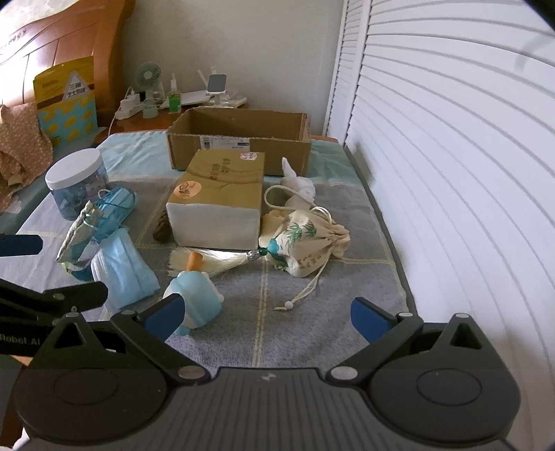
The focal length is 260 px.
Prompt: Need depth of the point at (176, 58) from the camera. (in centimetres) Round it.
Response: Around 84 centimetres.

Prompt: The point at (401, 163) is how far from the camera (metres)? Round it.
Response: About 0.31 metres.

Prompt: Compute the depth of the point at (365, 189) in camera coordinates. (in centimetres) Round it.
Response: Estimated at 42 centimetres.

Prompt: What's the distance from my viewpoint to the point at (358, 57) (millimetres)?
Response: Roughly 447 millimetres.

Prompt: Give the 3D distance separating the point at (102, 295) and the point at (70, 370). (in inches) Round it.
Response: My estimate is 5 inches.

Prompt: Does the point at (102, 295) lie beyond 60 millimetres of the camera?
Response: Yes.

